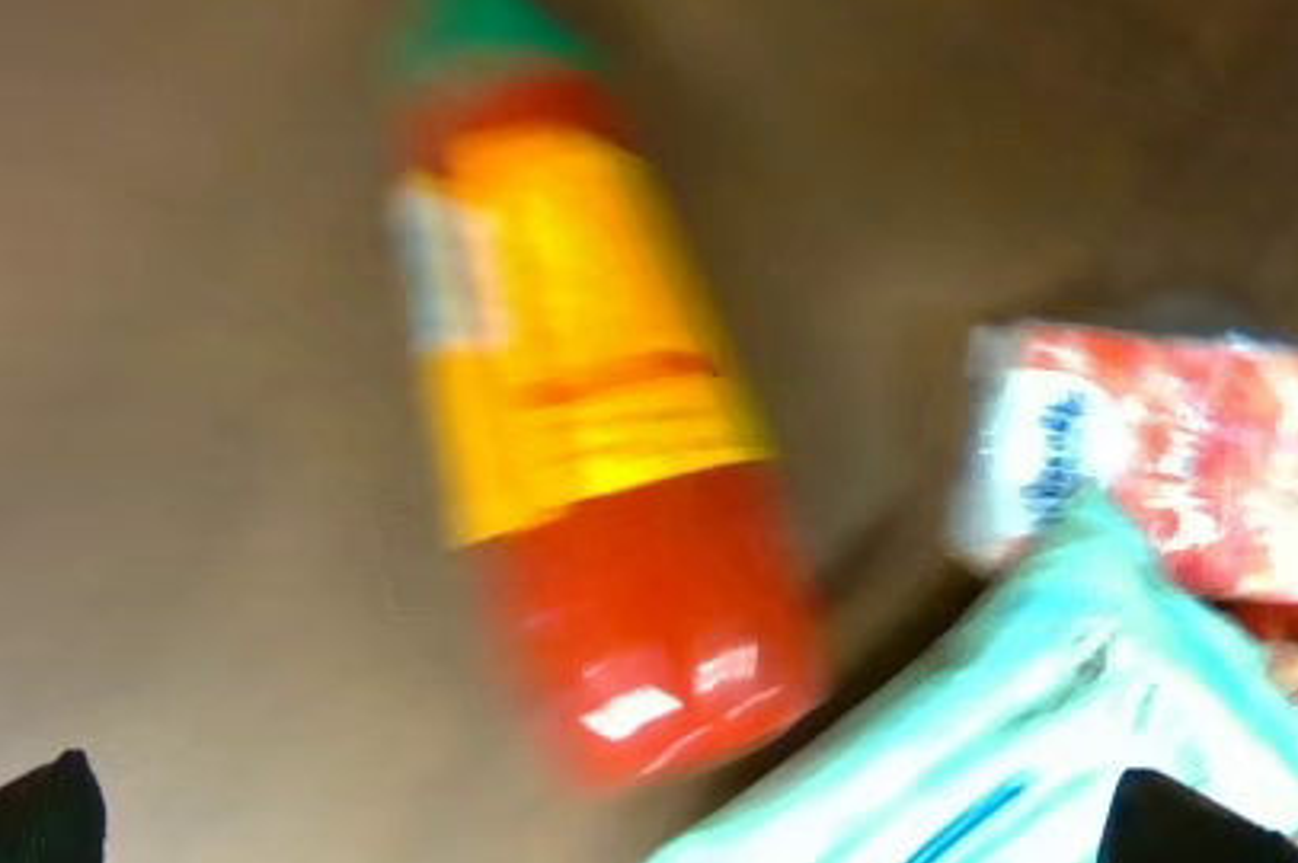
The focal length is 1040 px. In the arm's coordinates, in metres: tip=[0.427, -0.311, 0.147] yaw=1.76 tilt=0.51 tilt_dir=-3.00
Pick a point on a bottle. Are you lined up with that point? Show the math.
Bottle: at (615, 516)
Where the gripper would land: (589, 669)
Error right in the picture: about 0.004 m
Error up in the picture: about 0.028 m
Picture right, in the arm's axes = (cos(yaw), sin(yaw)) = (cos(1.76), sin(1.76)) = (-0.188, 0.982)
Picture up, in the arm's axes = (-sin(yaw), cos(yaw)) = (-0.982, -0.188)
Move = error right * picture right + error up * picture up = 0.004 * (-0.188, 0.982) + 0.028 * (-0.982, -0.188) = (-0.028, -0.001) m
New position = tip + move = (0.427, -0.311) + (-0.028, -0.001) = (0.399, -0.312) m
Distance to move = sqrt((-0.028)^2 + (-0.001)^2) = 0.028 m
Lined up (within 0.02 m)? 0.028 >= 0.02, so no
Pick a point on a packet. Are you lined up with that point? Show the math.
Packet: at (1190, 423)
Where the gripper would land: (589, 669)
Error right in the picture: about 0.129 m
Error up in the picture: about 0.049 m
Picture right, in the arm's axes = (cos(yaw), sin(yaw)) = (cos(1.76), sin(1.76)) = (-0.188, 0.982)
Picture up, in the arm's axes = (-sin(yaw), cos(yaw)) = (-0.982, -0.188)
Move = error right * picture right + error up * picture up = 0.129 * (-0.188, 0.982) + 0.049 * (-0.982, -0.188) = (-0.072, 0.117) m
New position = tip + move = (0.427, -0.311) + (-0.072, 0.117) = (0.355, -0.194) m
Distance to move = sqrt((-0.072)^2 + 0.117^2) = 0.137 m
Lined up (within 0.02 m)? 0.137 >= 0.02, so no
